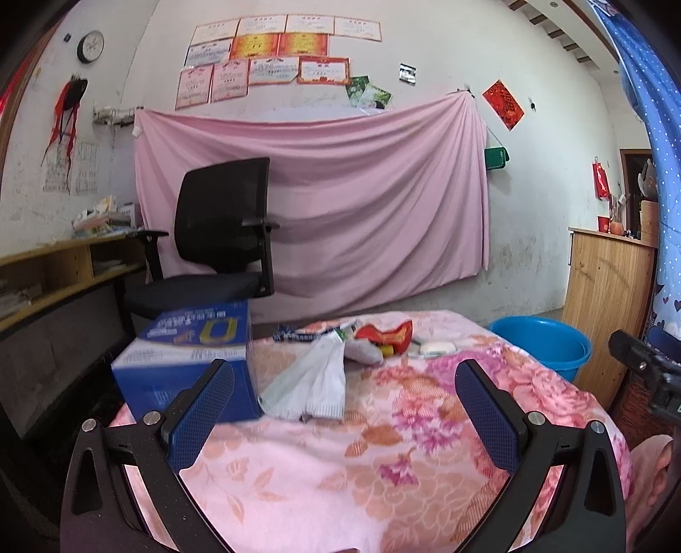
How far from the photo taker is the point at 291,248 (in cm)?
115.3

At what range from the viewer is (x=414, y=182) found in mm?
1204

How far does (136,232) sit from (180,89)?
0.850 metres

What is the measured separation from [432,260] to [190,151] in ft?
4.281

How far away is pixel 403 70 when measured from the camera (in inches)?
42.09

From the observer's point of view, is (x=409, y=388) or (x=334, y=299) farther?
(x=334, y=299)

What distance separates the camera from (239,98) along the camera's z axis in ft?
3.184

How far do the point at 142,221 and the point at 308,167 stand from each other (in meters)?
0.808

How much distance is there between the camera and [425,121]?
1.131 metres

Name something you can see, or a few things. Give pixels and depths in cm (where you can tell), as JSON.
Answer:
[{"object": "blue carton", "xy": [187, 362], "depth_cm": 19.0}, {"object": "black office chair", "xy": [217, 251], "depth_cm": 99.0}, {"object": "used white face mask", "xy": [313, 385]}, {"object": "floral tablecloth", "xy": [383, 446], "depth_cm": 17.9}, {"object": "red wrapper", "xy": [390, 334], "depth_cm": 36.4}, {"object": "shelf", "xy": [55, 272]}]

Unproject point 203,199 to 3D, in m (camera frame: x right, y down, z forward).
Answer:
(-0.583, -0.368, 0.949)

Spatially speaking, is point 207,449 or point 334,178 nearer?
point 207,449

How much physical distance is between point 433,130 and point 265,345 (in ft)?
4.423

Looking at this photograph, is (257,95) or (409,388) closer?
(409,388)

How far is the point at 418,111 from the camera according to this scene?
1.118 meters

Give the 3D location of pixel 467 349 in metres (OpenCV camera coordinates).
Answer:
(0.187, 0.092, 0.348)

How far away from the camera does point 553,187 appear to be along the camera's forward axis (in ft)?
4.684

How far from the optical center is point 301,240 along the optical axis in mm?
1159
